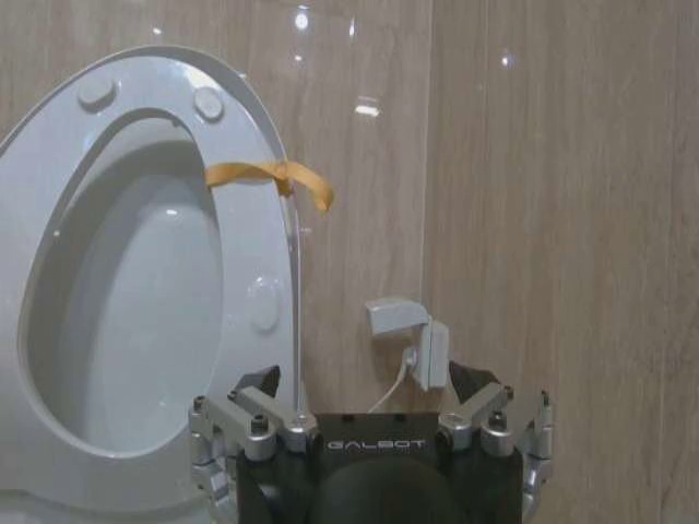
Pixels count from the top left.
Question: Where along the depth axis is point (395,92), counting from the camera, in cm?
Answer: 81.7

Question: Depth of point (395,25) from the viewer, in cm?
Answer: 81.6

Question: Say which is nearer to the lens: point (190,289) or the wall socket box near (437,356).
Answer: point (190,289)

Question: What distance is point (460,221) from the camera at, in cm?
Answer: 72.7

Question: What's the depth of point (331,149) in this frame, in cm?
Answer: 78.9

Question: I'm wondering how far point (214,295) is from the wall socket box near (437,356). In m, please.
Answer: 0.419

